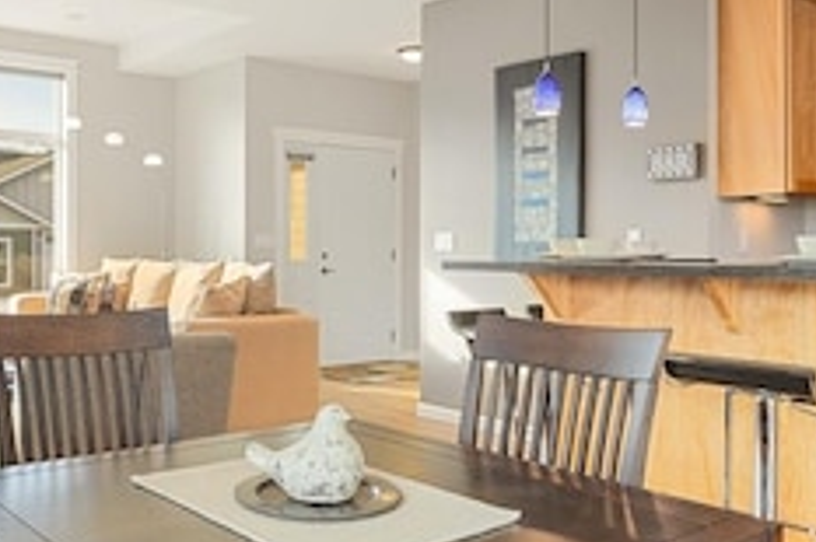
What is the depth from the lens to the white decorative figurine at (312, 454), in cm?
132.4
